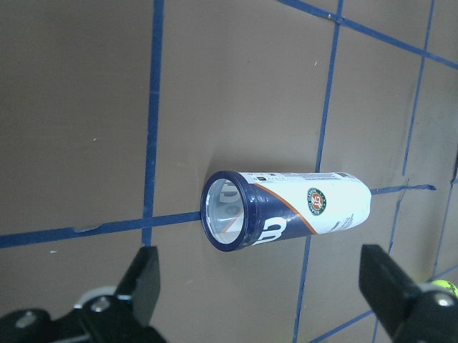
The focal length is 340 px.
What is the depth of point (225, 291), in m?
0.397
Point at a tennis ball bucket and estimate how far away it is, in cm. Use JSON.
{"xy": [248, 209], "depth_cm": 29.5}
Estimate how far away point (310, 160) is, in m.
0.445
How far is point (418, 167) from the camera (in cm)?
63.6
